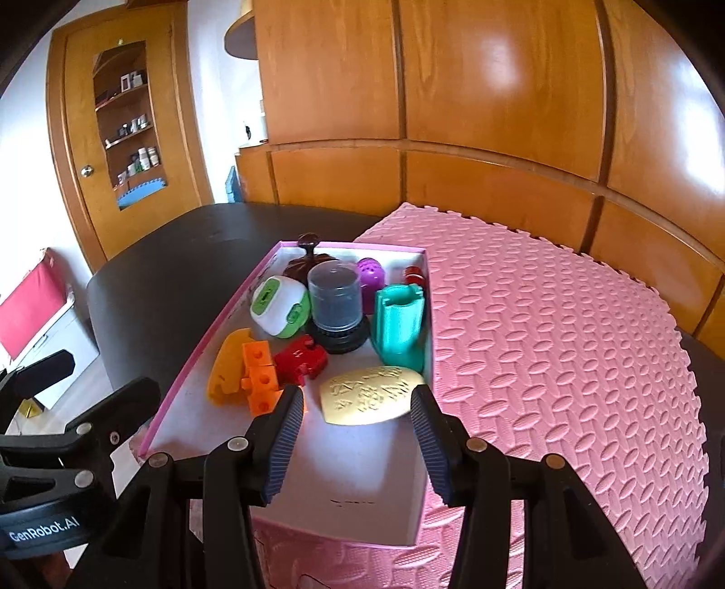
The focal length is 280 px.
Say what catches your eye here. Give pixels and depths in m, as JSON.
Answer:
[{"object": "yellow oval soap", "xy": [369, 396], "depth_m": 0.179}]

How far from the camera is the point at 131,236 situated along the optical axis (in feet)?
4.301

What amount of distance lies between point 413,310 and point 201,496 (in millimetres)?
179

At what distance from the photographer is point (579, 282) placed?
31.7 centimetres

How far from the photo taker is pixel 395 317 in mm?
207

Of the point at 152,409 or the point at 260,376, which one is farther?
the point at 260,376

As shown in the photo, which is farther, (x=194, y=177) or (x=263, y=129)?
(x=194, y=177)

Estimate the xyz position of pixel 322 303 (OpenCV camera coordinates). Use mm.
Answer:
(-27, -10, 218)

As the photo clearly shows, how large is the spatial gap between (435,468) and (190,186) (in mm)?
2126

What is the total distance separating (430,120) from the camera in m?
0.405

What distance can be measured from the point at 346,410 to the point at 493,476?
0.415 feet

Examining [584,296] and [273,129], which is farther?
[273,129]

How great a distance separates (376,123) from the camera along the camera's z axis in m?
0.462

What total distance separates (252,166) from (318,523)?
863 millimetres

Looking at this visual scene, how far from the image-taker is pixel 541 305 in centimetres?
28.5

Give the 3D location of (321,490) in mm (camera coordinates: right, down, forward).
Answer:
(-22, 113, 154)

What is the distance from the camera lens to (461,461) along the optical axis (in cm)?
7.0

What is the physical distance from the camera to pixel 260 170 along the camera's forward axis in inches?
27.59
